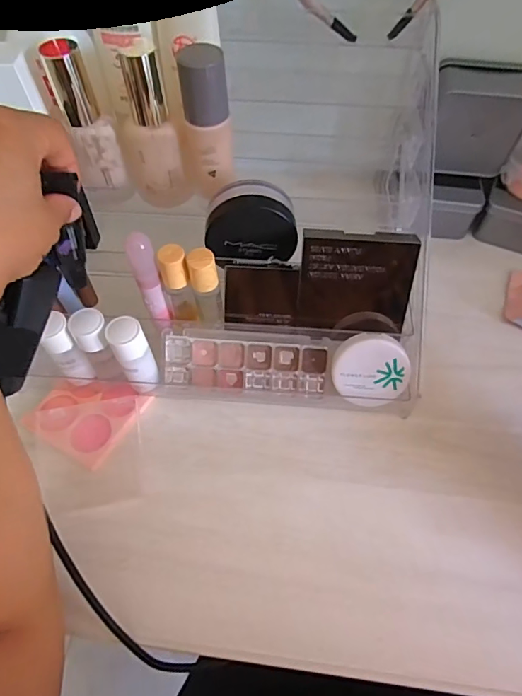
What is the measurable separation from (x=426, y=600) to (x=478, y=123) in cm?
39.5

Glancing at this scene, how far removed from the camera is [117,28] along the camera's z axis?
306 mm

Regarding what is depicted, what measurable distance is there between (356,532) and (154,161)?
0.300 meters

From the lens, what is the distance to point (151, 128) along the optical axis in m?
0.317

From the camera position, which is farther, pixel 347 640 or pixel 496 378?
pixel 496 378

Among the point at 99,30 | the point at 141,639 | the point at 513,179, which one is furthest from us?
the point at 513,179

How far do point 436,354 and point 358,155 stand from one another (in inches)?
7.93

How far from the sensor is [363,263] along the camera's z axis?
317 millimetres

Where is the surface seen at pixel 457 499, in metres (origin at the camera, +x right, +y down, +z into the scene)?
(0.141, 0.108, 0.327)

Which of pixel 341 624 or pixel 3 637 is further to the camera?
pixel 341 624

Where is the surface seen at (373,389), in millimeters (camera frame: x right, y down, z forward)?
(84, 31, 341)

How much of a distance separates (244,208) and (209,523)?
0.224 m

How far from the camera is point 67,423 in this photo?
13.69 inches

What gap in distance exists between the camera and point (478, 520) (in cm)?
32.0

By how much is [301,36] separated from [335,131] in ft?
0.269

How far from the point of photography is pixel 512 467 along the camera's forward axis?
0.340 meters

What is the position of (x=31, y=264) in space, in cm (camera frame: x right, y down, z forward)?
(-10.6, -3.9, 21.0)

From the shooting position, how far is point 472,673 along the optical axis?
273mm

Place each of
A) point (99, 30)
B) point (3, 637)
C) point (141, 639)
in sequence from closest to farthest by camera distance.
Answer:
point (3, 637) → point (141, 639) → point (99, 30)

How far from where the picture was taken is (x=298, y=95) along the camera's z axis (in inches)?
15.67

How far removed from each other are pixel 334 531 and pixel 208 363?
15.2cm

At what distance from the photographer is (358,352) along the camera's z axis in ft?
1.085

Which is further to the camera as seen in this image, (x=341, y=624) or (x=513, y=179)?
(x=513, y=179)
